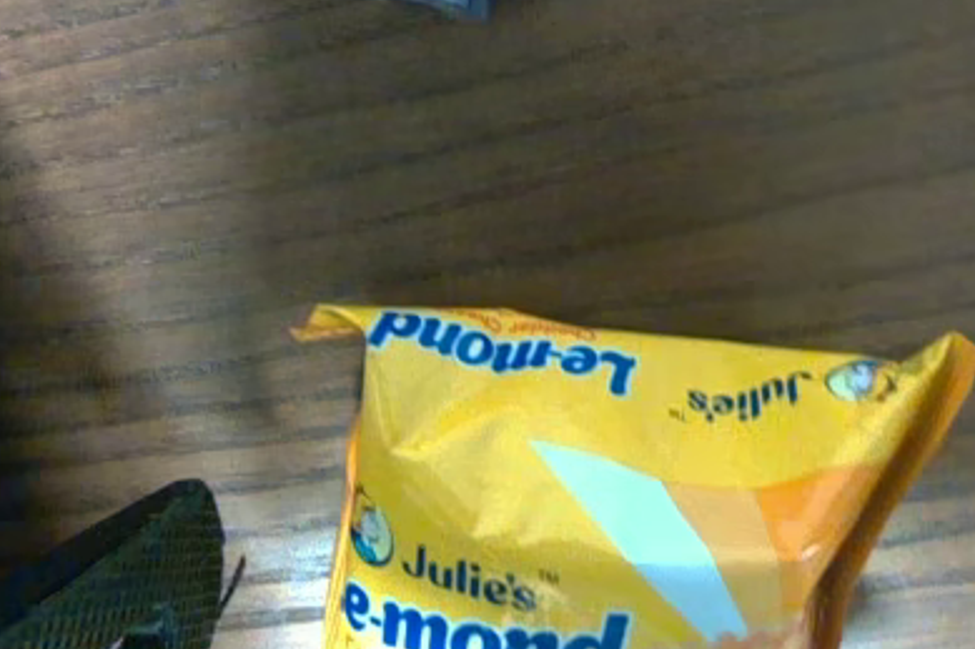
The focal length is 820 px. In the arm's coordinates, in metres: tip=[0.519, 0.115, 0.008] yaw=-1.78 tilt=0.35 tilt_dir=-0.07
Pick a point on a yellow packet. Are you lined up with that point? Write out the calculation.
Yellow packet: pixel (627, 489)
Going straight down, the gripper lands at: (592, 545)
Error right in the image ≈ 0.005 m
Error up in the image ≈ 0.011 m
Image right, in the arm's axes = (cos(yaw), sin(yaw)) = (cos(-1.78), sin(-1.78)) = (-0.208, -0.978)
Image up, in the arm's axes = (-sin(yaw), cos(yaw)) = (0.978, -0.208)
Move = error right × image right + error up × image up = 0.005 × (-0.208, -0.978) + 0.011 × (0.978, -0.208) = (0.010, -0.007) m
Target = tip + move = (0.519, 0.115) + (0.010, -0.007) = (0.529, 0.108) m
Length of the move = √(0.010² + (-0.007)²) = 0.012 m
Lined up (within 0.02 m)? 0.012 < 0.02, so yes
